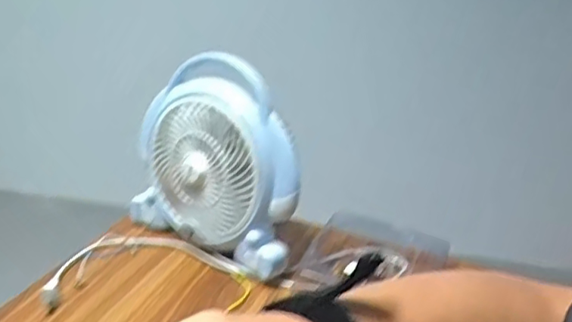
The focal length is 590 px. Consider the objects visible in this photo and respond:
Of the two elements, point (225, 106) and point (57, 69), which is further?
point (57, 69)

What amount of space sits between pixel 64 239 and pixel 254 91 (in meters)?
1.33

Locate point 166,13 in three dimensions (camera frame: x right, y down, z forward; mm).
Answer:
(-251, -308, 1228)

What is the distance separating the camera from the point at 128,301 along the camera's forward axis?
74.7 centimetres

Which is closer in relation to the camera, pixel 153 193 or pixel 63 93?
pixel 153 193

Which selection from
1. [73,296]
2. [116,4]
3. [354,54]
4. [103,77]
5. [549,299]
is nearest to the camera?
[549,299]

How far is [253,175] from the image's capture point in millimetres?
736

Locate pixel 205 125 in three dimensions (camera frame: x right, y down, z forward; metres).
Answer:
(-0.107, -0.047, 0.776)

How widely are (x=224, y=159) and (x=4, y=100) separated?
1.22 meters

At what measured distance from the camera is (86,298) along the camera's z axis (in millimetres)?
727

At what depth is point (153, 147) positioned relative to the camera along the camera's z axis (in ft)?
2.80

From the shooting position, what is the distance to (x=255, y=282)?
75.4cm

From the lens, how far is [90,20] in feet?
4.67

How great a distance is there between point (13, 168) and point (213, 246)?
130.6 cm

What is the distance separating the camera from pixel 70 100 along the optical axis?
5.296 ft

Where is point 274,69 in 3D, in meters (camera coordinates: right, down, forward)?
(-0.021, -0.163, 1.037)

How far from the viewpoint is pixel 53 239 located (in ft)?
6.08

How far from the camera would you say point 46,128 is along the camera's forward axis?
172.3 cm

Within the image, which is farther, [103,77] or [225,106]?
[103,77]

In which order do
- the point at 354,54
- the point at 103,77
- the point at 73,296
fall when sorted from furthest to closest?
1. the point at 103,77
2. the point at 354,54
3. the point at 73,296

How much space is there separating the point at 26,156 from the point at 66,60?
0.45 metres

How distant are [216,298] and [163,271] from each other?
0.282 ft

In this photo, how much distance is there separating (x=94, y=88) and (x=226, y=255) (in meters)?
0.92
